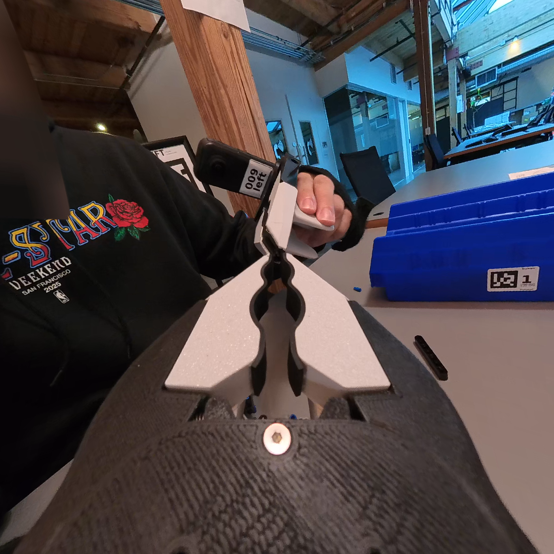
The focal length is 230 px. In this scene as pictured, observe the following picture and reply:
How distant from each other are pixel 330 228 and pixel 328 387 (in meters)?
0.155

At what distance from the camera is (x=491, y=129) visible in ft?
11.229

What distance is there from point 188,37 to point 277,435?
114.2 centimetres

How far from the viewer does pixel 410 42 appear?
492.0cm

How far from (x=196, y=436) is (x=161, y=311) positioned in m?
0.335

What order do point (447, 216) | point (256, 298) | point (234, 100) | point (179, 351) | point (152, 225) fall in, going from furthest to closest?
point (234, 100) > point (447, 216) > point (152, 225) > point (256, 298) > point (179, 351)

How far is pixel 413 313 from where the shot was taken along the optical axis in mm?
303

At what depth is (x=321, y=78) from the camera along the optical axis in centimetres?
461.7

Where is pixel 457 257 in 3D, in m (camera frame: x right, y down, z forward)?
(0.209, -0.023, 0.269)

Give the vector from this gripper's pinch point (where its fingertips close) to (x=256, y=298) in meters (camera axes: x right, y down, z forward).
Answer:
(-0.009, 0.023, -0.055)

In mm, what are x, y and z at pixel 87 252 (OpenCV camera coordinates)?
(-240, -32, 294)

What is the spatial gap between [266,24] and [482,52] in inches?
181.05

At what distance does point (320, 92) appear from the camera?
4.731 m

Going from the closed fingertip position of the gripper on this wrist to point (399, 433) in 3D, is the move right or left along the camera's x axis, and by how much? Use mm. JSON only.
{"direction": "right", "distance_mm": 29}

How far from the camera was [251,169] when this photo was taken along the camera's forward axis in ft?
0.865

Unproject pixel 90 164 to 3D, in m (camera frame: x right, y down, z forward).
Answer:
(-0.257, -0.155, 0.320)

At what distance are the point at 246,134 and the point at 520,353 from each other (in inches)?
36.68

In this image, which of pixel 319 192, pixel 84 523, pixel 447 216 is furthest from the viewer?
pixel 447 216

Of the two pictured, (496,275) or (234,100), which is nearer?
(496,275)

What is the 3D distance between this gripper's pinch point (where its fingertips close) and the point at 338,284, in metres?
0.313

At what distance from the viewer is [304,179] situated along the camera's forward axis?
0.227 meters

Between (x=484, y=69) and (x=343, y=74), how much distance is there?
3145mm

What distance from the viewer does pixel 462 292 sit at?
28.9 cm

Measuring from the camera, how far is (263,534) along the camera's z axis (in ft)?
0.125

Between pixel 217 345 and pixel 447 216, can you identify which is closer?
pixel 217 345

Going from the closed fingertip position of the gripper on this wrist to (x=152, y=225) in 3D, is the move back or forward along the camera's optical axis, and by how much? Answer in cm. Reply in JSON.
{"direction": "forward", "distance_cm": 20.6}

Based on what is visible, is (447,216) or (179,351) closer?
(179,351)
